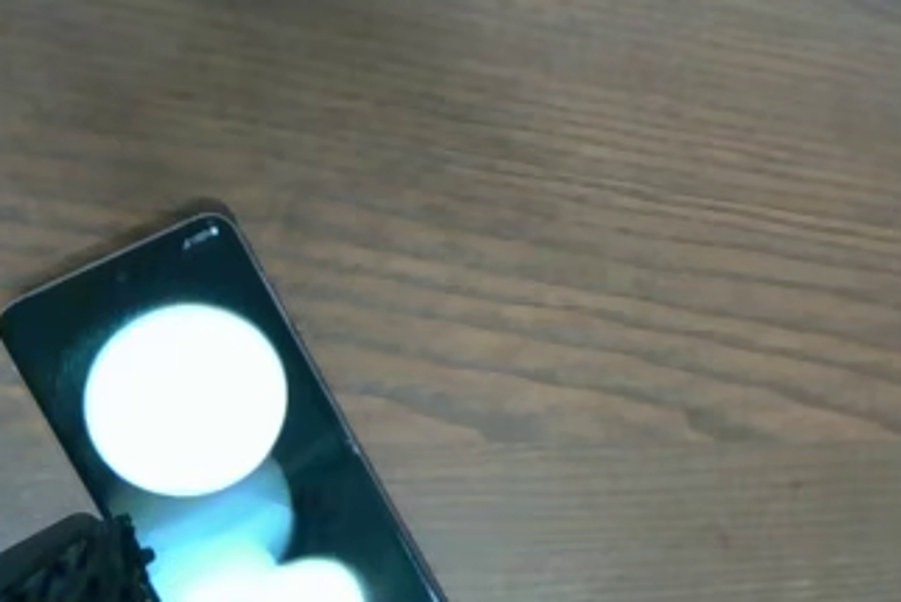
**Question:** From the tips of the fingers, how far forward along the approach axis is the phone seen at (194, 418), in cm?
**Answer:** Around 14.5cm.

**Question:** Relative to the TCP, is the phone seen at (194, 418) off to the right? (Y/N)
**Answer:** N.

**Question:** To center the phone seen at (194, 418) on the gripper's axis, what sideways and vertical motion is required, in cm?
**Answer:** Left by 10.0cm, then down by 8.8cm.

